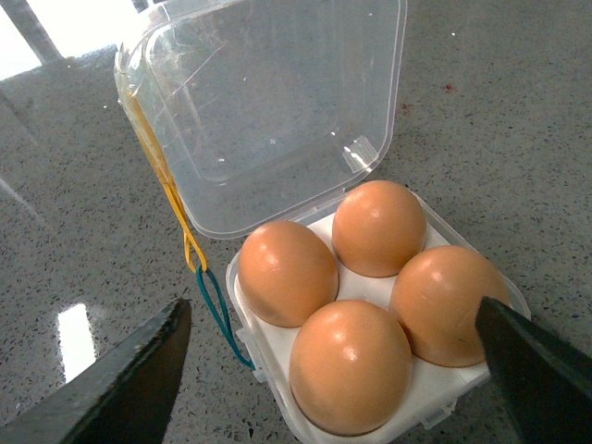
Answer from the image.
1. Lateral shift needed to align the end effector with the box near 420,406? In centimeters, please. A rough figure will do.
Right by 3 cm
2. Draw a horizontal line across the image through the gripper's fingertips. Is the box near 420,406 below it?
Yes
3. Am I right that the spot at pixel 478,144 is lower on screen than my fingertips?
No
